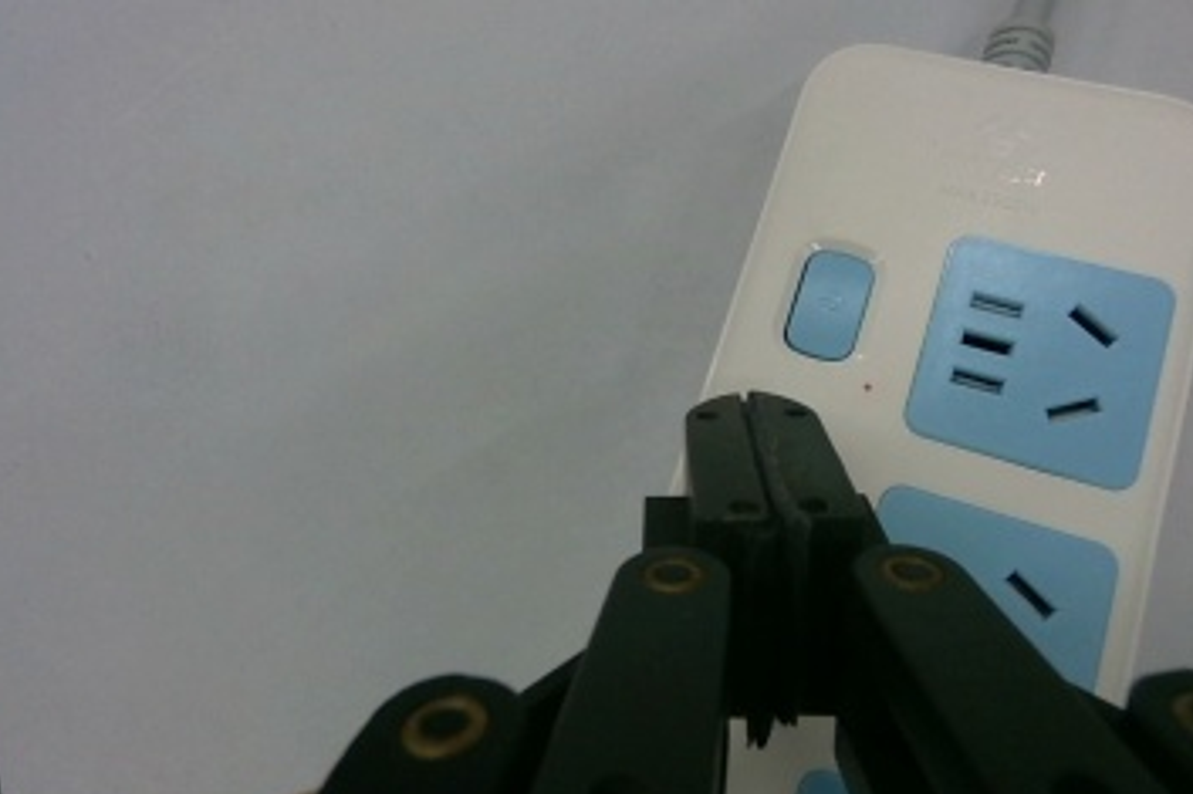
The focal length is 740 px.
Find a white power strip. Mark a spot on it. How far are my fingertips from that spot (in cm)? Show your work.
Where the fingertips would meet: at (748, 454), depth ~ 11.4 cm
White power strip: at (971, 295), depth ~ 11.7 cm
Forward = object depth - fingertip depth = 11.7 - 11.4 = 0.3 cm
Right of the fingertips ~ 3.6 cm
Down from the fingertips ~ -2.5 cm
Straight-line distance = sqrt(forward**2 + right**2 + down**2) = sqrt(0.3**2 + 3.6**2 + (-2.5)**2) = 4.4 cm
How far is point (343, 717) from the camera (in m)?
0.146
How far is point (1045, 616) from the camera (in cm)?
10.5
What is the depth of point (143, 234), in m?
0.180
